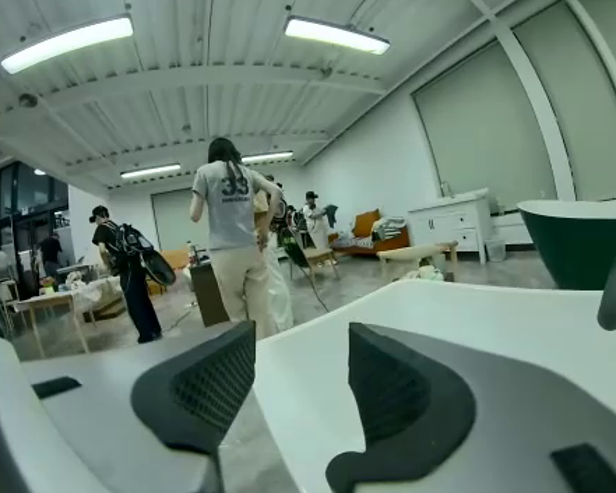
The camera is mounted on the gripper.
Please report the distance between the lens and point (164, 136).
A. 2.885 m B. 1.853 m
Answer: A. 2.885 m
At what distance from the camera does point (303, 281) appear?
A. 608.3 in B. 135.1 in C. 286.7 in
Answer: B. 135.1 in
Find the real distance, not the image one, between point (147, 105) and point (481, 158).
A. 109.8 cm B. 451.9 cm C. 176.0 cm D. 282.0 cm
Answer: B. 451.9 cm
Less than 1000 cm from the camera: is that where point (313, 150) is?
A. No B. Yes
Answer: B. Yes
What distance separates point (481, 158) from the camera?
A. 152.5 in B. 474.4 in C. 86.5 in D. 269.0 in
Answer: C. 86.5 in
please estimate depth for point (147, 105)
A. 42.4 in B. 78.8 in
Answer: B. 78.8 in
